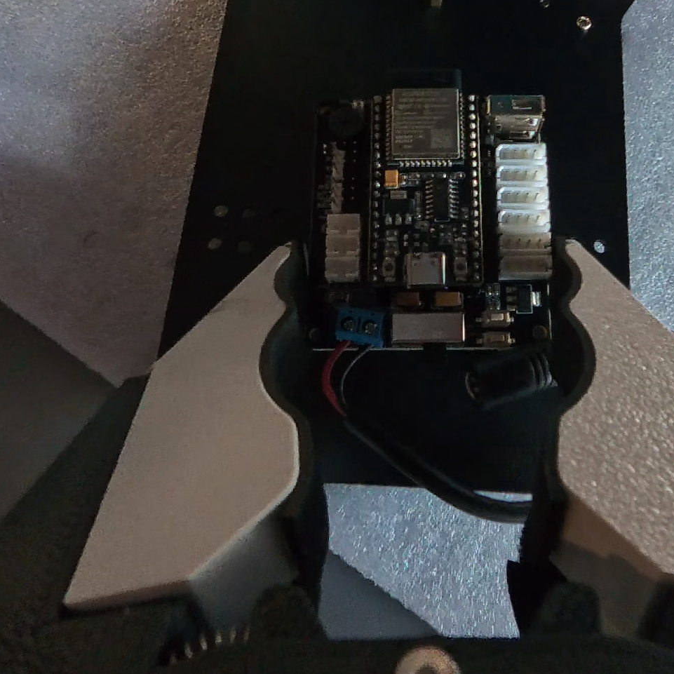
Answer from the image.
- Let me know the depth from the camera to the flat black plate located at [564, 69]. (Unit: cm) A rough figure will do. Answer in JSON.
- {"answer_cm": 17}
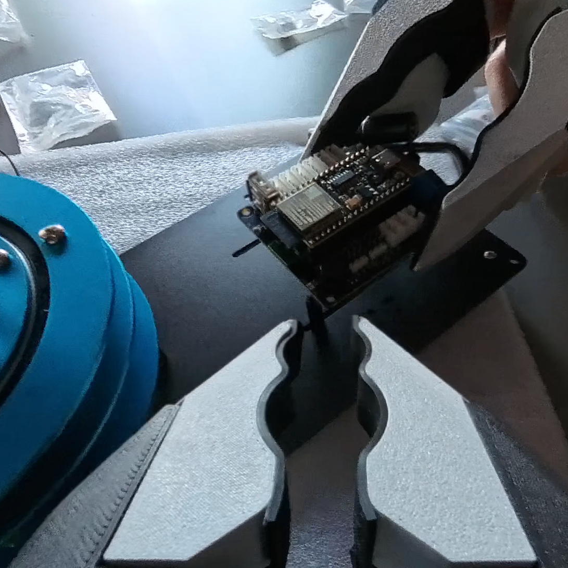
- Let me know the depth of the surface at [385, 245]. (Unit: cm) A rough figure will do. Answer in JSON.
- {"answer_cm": 16}
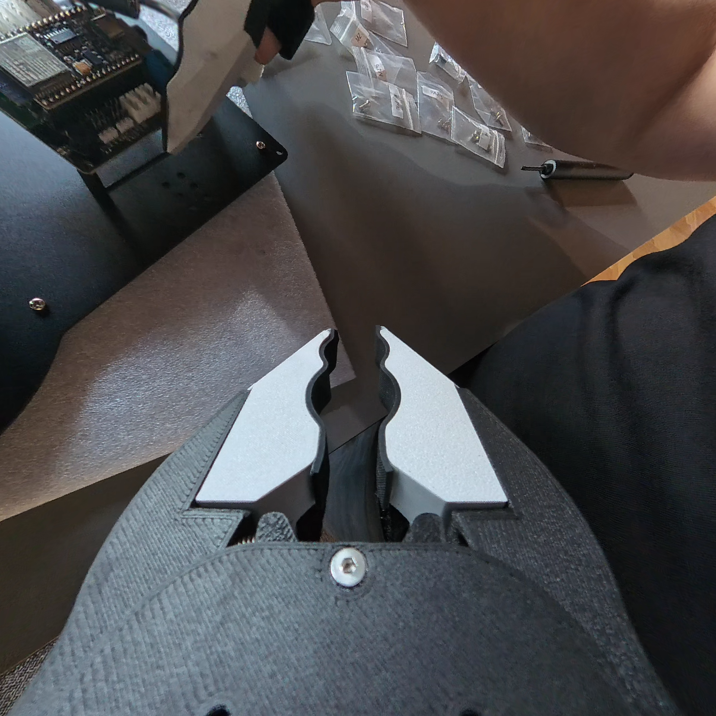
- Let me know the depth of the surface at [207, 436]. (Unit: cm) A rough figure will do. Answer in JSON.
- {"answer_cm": 8}
